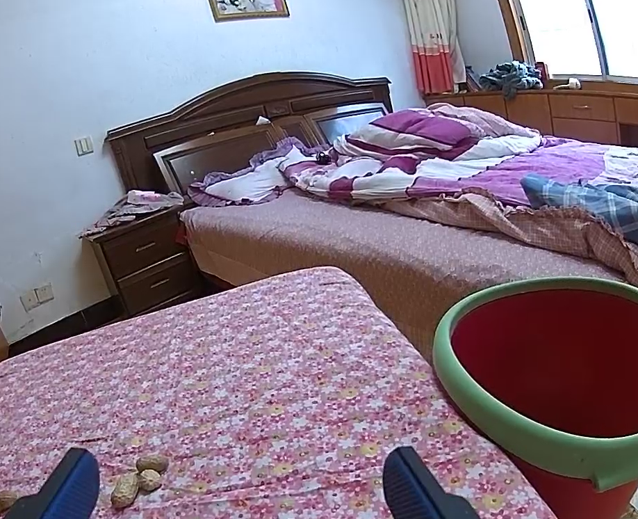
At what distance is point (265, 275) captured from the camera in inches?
58.68

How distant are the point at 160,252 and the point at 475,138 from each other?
1.544m

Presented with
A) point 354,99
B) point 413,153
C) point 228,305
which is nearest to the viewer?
point 228,305

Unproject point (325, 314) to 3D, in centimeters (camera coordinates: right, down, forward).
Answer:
(0.8, 6.2, 48.0)

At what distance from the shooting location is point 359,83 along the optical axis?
300.0 centimetres

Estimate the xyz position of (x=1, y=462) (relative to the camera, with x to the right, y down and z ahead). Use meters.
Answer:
(-0.305, 0.188, 0.293)

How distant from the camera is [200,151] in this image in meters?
2.250

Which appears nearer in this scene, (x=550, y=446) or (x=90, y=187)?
(x=550, y=446)

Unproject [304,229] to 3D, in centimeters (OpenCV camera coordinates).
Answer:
(-4.2, -9.0, 130.6)

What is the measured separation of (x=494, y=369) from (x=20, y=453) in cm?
50.0

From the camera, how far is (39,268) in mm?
1869

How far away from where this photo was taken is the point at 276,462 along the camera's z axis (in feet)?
0.885

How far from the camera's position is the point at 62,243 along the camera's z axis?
1936 mm

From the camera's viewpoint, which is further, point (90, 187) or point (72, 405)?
point (90, 187)

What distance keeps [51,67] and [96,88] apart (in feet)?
0.923

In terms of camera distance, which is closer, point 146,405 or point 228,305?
point 146,405

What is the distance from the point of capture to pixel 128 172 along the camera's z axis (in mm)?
2103

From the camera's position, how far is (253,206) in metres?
1.811

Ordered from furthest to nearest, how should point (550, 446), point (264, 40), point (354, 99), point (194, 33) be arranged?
point (354, 99) > point (264, 40) > point (194, 33) > point (550, 446)

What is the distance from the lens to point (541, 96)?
267.9 cm

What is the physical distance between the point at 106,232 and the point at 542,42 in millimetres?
3546

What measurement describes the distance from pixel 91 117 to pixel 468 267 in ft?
6.601

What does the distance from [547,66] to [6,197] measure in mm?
3923
